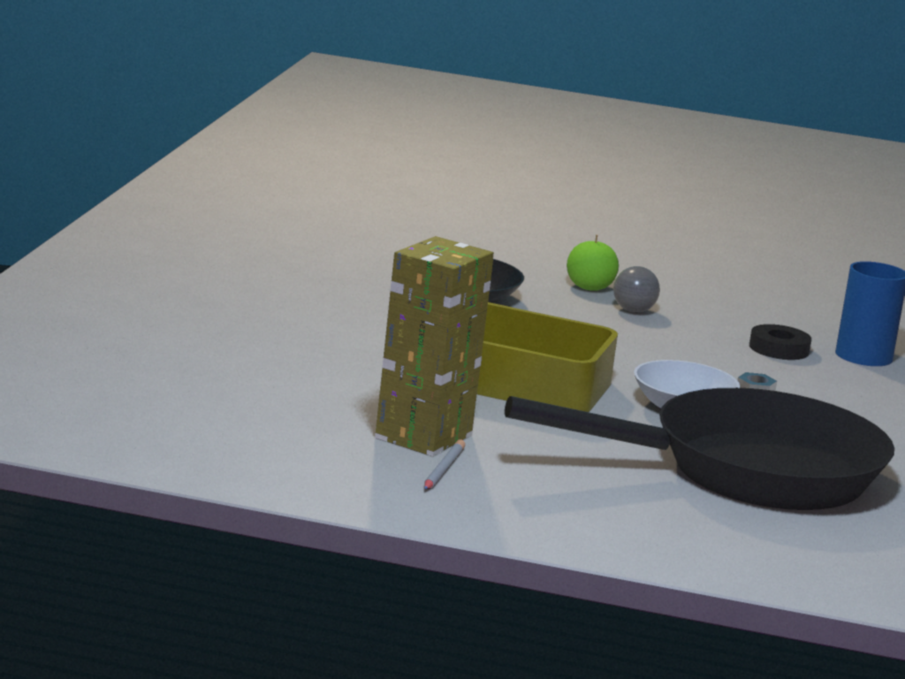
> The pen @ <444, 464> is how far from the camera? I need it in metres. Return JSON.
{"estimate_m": 2.23}
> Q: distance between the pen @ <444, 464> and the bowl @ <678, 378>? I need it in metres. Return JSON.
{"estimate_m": 0.39}
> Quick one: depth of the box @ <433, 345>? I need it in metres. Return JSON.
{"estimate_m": 2.24}
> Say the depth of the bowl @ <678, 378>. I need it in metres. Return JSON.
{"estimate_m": 2.52}
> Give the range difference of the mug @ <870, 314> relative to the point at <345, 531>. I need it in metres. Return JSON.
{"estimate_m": 0.57}
